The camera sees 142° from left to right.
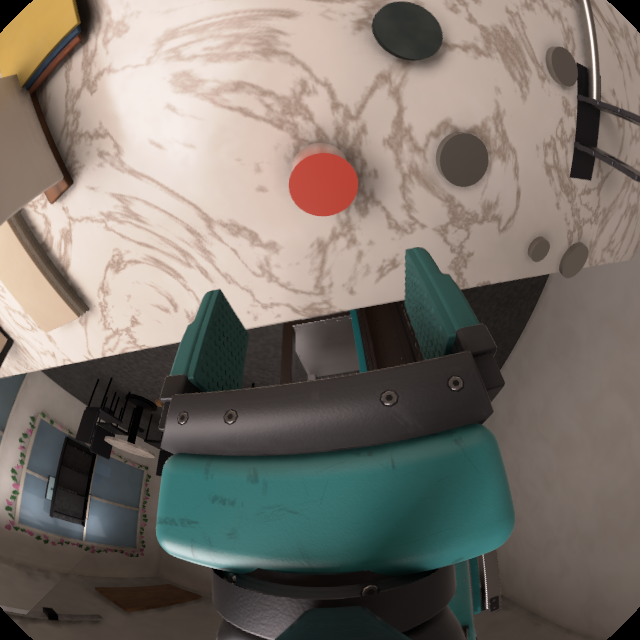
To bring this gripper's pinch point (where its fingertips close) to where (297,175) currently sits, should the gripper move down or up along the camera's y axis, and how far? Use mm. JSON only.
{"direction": "up", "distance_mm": 150}

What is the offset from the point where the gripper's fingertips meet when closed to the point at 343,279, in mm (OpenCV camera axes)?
(46, -65, 355)

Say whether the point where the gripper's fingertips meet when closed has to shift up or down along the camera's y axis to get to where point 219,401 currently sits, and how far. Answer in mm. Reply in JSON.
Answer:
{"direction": "down", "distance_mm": 36}

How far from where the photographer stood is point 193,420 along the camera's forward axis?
6.7 cm

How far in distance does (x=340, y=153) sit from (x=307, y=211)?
0.309 ft

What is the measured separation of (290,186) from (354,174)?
0.243ft

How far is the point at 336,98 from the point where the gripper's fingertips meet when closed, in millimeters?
305

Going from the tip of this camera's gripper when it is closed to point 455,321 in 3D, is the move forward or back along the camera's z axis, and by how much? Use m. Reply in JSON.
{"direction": "back", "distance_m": 0.053}

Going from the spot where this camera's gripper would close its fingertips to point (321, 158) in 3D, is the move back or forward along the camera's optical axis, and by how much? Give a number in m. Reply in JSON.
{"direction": "forward", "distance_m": 0.114}

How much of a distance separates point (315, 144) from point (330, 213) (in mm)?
107

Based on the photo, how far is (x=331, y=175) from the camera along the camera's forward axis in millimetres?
260

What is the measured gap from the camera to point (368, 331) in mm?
811

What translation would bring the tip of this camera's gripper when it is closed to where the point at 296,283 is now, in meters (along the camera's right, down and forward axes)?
(-0.043, -0.057, 0.357)

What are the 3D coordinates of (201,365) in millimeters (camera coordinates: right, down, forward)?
(-47, 18, 95)

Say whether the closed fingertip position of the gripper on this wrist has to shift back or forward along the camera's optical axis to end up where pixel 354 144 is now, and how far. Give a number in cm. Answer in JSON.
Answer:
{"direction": "forward", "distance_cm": 17.3}

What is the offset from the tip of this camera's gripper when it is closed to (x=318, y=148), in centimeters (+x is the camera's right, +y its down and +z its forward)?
(0.0, -20.0, 14.1)

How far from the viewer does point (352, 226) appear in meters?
0.404

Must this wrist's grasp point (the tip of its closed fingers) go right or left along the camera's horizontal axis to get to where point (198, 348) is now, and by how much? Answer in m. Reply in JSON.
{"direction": "left", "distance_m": 0.048}

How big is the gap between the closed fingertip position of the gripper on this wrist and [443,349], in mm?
69

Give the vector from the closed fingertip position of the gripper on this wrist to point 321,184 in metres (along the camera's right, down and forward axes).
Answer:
(0.003, -0.142, 0.137)
